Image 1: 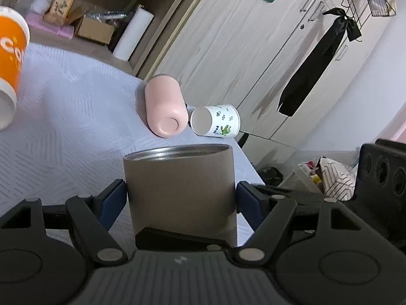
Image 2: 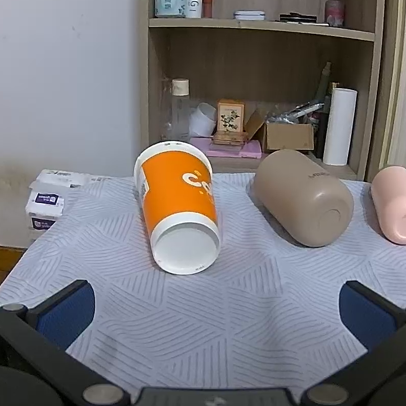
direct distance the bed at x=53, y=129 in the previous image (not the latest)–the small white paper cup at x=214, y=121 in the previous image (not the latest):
26.5 cm.
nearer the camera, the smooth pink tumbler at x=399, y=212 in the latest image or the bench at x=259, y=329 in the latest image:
The bench.
